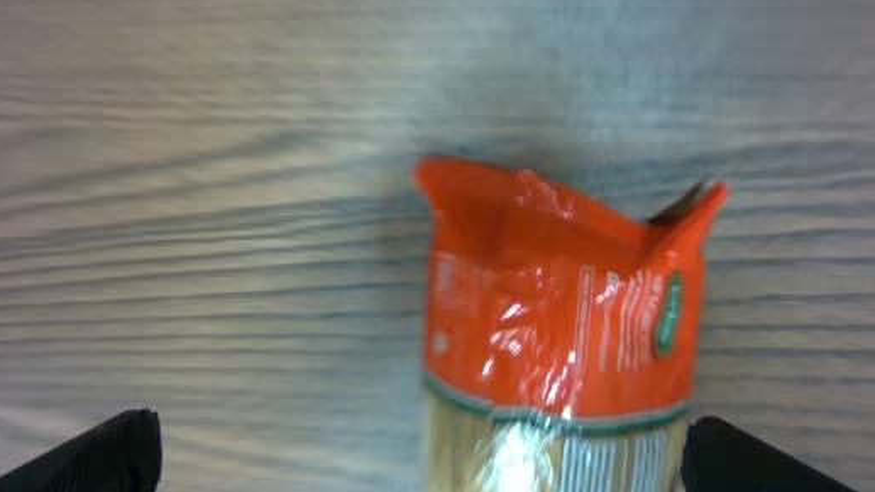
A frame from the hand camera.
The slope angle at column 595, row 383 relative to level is 11°.
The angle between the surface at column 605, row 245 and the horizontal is 50°.
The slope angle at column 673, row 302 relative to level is 37°.
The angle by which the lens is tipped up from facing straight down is 14°.
